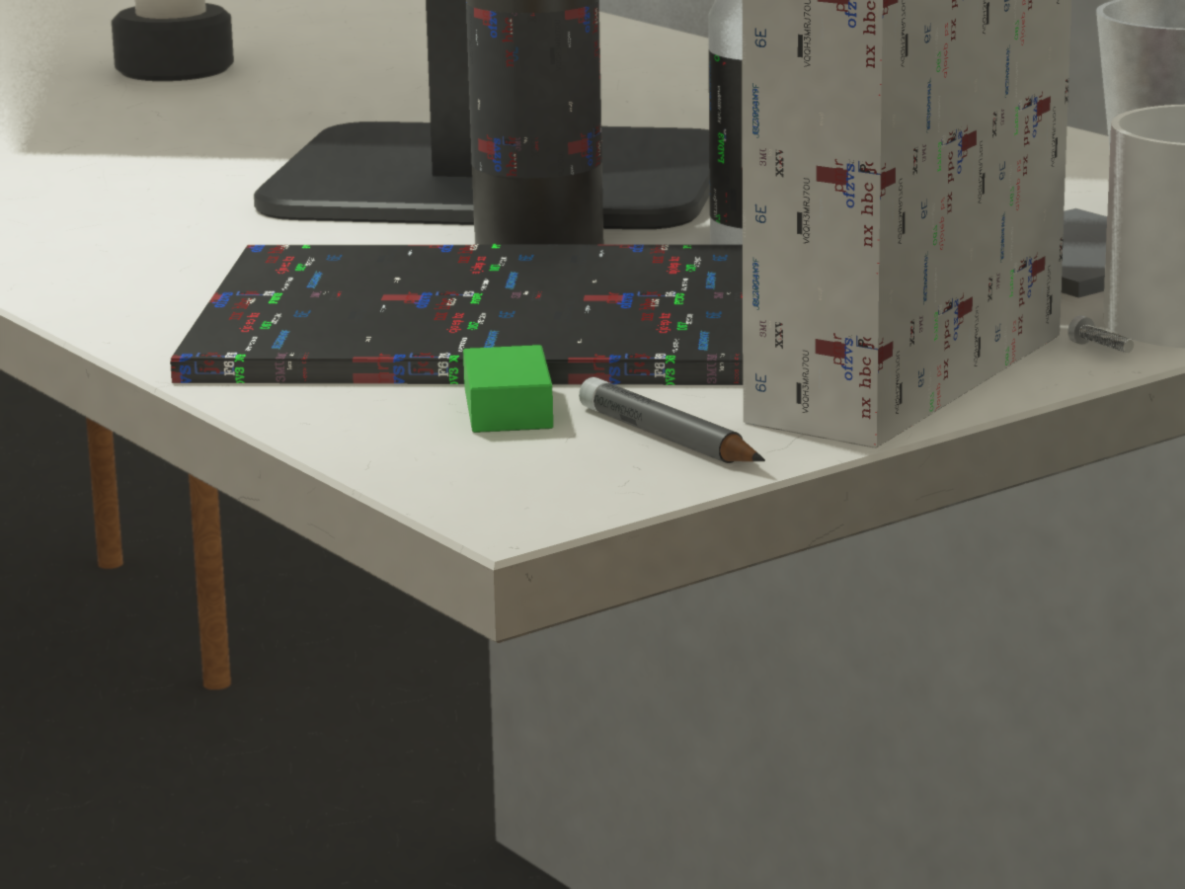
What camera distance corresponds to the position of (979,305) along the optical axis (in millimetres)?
1135

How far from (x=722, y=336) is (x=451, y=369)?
4.40 inches

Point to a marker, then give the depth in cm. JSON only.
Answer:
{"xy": [667, 422], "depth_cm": 108.7}

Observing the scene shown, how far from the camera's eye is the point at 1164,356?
3.869 feet

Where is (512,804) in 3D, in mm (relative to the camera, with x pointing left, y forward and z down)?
(73, 2642, 327)

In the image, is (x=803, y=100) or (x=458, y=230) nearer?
(x=803, y=100)

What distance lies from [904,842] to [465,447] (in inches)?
45.82

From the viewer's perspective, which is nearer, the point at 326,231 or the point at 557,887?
the point at 326,231

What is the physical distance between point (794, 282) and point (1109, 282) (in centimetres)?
19.2

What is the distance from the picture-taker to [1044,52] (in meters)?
1.15

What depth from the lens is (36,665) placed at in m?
3.08

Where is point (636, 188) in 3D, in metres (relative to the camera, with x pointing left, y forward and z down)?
(-0.021, 1.411, -0.124)

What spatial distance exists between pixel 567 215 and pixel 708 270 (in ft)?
0.27

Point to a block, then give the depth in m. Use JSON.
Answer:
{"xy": [508, 388], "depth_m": 1.102}

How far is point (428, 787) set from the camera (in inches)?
109.63

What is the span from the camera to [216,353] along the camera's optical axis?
3.853 feet

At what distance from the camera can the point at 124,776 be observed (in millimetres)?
2820

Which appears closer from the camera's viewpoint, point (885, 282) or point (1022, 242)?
point (885, 282)

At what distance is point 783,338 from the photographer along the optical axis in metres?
1.09
